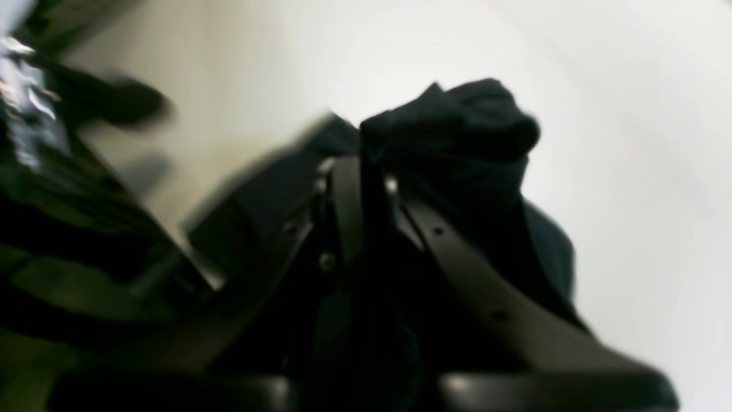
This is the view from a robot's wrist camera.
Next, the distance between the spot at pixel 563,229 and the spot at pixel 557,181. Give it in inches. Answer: 1.6
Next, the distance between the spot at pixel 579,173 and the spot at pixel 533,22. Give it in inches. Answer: 7.2
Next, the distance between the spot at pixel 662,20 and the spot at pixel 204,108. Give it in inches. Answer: 18.5
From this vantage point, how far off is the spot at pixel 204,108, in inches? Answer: 12.4
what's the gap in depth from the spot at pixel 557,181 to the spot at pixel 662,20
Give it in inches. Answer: 2.3
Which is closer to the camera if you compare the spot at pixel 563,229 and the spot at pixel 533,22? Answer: spot at pixel 563,229
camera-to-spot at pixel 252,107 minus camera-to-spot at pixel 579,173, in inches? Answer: 2.3
